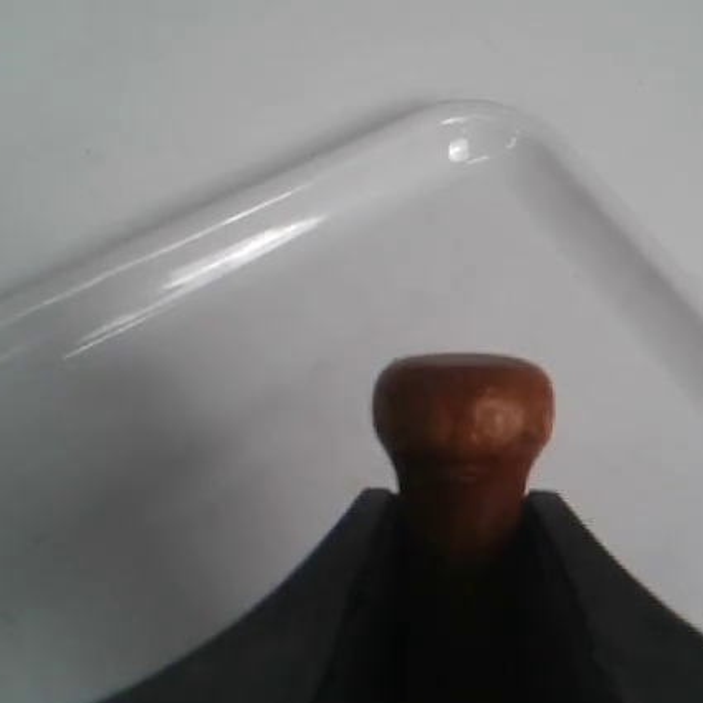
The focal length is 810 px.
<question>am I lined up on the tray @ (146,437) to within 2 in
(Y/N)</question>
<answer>N.</answer>
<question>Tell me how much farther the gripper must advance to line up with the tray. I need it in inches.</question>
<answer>2.7 in.</answer>
